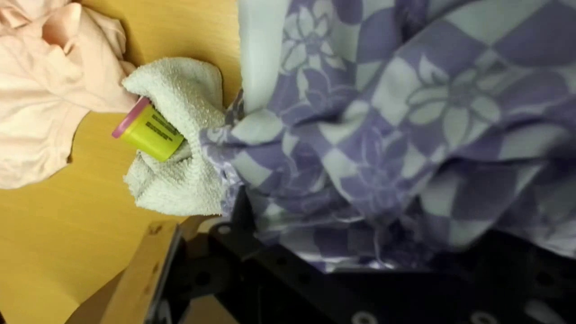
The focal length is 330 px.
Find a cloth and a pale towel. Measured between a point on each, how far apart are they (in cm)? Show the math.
Cloth: at (65, 69), depth ≈ 33.4 cm
Pale towel: at (174, 186), depth ≈ 31.7 cm
Difference in the image plane ≈ 16.5 cm
Depth difference = 33.4 − 31.7 = 1.7 cm
Straight-line distance = √(difference in the image plane² + depth difference²) = √(16.5² + 1.7²) = 16.6 cm
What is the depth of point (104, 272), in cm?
57.5
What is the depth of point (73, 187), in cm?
47.2
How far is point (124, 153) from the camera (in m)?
0.42
